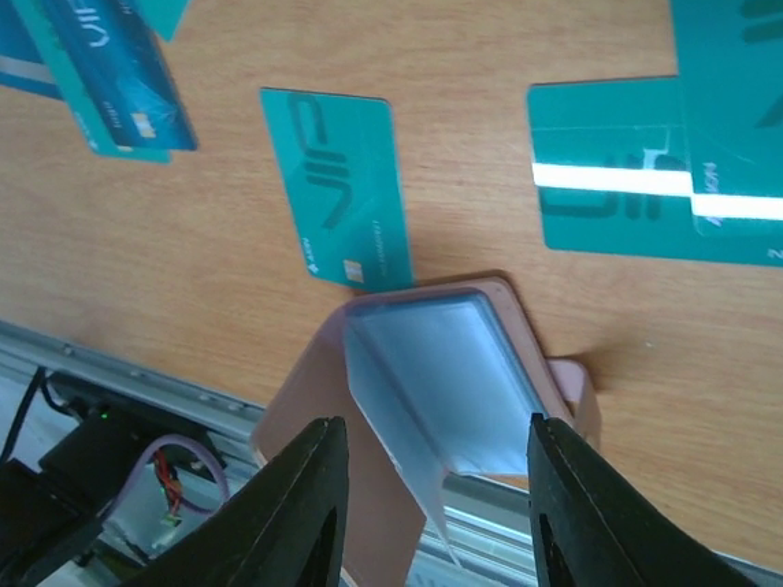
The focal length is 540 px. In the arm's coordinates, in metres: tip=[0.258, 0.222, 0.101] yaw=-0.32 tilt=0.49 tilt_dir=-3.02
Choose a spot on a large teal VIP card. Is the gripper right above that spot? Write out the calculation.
Large teal VIP card: pixel (609, 163)
Spot straight below the gripper: (573, 199)
Error right in the image ~ 0.008 m
Error up in the image ~ 0.014 m
Image right, in the arm's axes = (cos(yaw), sin(yaw)) = (cos(-0.32), sin(-0.32)) = (0.949, -0.315)
Image up, in the arm's axes = (-sin(yaw), cos(yaw)) = (0.315, 0.949)
Move = error right * image right + error up * image up = 0.008 * (0.949, -0.315) + 0.014 * (0.315, 0.949) = (0.012, 0.011) m
Target = tip + move = (0.258, 0.222) + (0.012, 0.011) = (0.270, 0.233) m
Length of the move = sqrt(0.012**2 + 0.011**2) = 0.016 m
Lined up (within 0.02 m)? 0.016 < 0.02, so yes
